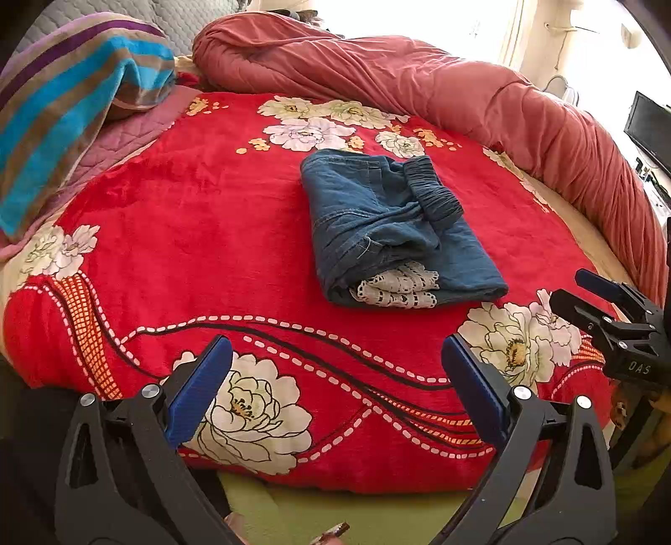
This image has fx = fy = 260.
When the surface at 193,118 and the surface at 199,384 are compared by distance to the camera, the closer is the surface at 199,384.
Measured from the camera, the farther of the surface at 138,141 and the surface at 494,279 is the surface at 138,141.
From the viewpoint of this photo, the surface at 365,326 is 18.6 centimeters away.
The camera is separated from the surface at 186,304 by 17.3 centimeters.
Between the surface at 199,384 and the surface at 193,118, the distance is 57.8 centimeters.
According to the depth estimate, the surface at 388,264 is 18.7 centimeters from the camera.
